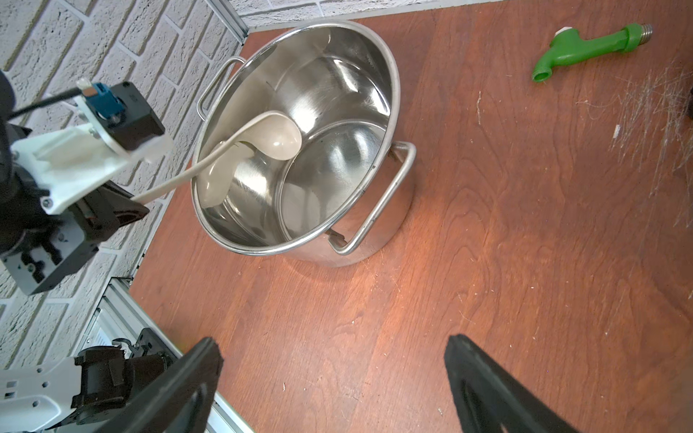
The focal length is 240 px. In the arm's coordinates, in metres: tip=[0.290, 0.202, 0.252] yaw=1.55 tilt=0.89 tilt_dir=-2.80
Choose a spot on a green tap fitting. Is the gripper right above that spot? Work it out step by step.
Green tap fitting: at (571, 50)
Spot straight below the gripper: (414, 321)
Gap right in the image ≈ 0.222 m
Gap up in the image ≈ 0.301 m
Image right, in the arm's axes = (cos(yaw), sin(yaw)) = (cos(1.55), sin(1.55)) = (0.021, 1.000)
Image up, in the arm's axes = (-sin(yaw), cos(yaw)) = (-1.000, 0.021)
Move = gap right * image right + gap up * image up = 0.222 * (0.021, 1.000) + 0.301 * (-1.000, 0.021) = (-0.296, 0.228) m
New position = tip + move = (0.290, 0.202) + (-0.296, 0.228) = (-0.006, 0.430) m
Length of the move = sqrt((-0.296)^2 + 0.228^2) = 0.374 m
Lined up (within 0.02 m)? 0.374 >= 0.02, so no
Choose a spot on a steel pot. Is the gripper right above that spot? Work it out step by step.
Steel pot: at (311, 194)
Spot straight below the gripper: (414, 321)
Gap right in the image ≈ -0.152 m
Gap up in the image ≈ 0.185 m
Image right, in the arm's axes = (cos(yaw), sin(yaw)) = (cos(1.55), sin(1.55)) = (0.021, 1.000)
Image up, in the arm's axes = (-sin(yaw), cos(yaw)) = (-1.000, 0.021)
Move = gap right * image right + gap up * image up = -0.152 * (0.021, 1.000) + 0.185 * (-1.000, 0.021) = (-0.188, -0.148) m
New position = tip + move = (0.290, 0.202) + (-0.188, -0.148) = (0.102, 0.054) m
Length of the move = sqrt((-0.188)^2 + (-0.148)^2) = 0.239 m
Lined up (within 0.02 m)? 0.239 >= 0.02, so no
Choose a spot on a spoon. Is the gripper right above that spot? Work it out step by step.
Spoon: at (270, 131)
Spot straight below the gripper: (414, 321)
Gap right in the image ≈ -0.161 m
Gap up in the image ≈ 0.234 m
Image right, in the arm's axes = (cos(yaw), sin(yaw)) = (cos(1.55), sin(1.55)) = (0.021, 1.000)
Image up, in the arm's axes = (-sin(yaw), cos(yaw)) = (-1.000, 0.021)
Move = gap right * image right + gap up * image up = -0.161 * (0.021, 1.000) + 0.234 * (-1.000, 0.021) = (-0.237, -0.156) m
New position = tip + move = (0.290, 0.202) + (-0.237, -0.156) = (0.053, 0.046) m
Length of the move = sqrt((-0.237)^2 + (-0.156)^2) = 0.284 m
Lined up (within 0.02 m)? 0.284 >= 0.02, so no
